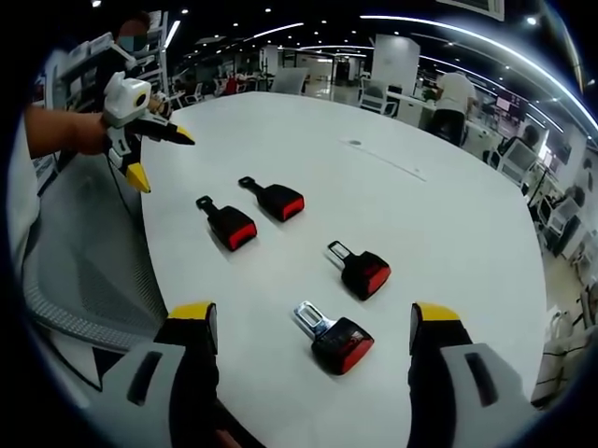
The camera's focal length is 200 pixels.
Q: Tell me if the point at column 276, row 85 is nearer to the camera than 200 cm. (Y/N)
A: Y
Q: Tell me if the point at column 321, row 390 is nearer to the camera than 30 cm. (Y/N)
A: Y
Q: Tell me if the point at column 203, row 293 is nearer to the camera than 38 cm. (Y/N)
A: Y
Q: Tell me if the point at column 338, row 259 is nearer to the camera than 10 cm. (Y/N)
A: N
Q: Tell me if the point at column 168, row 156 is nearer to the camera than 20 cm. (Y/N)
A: N
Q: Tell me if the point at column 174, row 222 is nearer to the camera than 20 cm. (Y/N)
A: N
